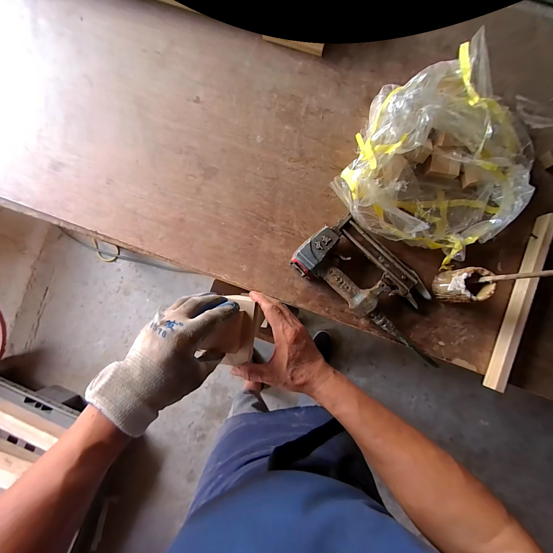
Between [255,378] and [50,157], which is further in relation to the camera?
[50,157]

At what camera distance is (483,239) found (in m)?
0.51

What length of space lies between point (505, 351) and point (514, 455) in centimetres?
99.9

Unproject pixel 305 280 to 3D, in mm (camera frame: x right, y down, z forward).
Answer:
(62, 8, 556)

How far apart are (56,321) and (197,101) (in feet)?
4.32

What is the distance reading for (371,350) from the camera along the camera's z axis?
3.947ft

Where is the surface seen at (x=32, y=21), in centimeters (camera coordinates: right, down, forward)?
(-58.8, -61.5, 61.7)

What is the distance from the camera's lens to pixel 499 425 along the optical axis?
1096 millimetres

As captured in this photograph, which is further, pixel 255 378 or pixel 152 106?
pixel 152 106

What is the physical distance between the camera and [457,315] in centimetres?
54.2

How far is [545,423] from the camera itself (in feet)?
3.36

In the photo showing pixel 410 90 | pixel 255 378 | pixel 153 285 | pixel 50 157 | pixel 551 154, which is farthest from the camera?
pixel 153 285

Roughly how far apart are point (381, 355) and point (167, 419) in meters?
1.07

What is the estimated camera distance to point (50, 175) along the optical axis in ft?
1.92

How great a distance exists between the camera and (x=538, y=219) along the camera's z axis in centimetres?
54.0

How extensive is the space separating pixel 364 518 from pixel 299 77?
77.8 centimetres

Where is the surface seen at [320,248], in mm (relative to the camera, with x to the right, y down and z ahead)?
(89, -56, 511)

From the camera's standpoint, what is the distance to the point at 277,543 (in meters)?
0.22

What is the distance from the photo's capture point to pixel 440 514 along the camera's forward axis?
0.28m

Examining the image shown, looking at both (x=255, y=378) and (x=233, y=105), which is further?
(x=233, y=105)

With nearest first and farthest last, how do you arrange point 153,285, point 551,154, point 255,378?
point 255,378 → point 551,154 → point 153,285

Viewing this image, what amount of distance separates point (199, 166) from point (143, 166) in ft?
0.42

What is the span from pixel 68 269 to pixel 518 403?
2.14 metres
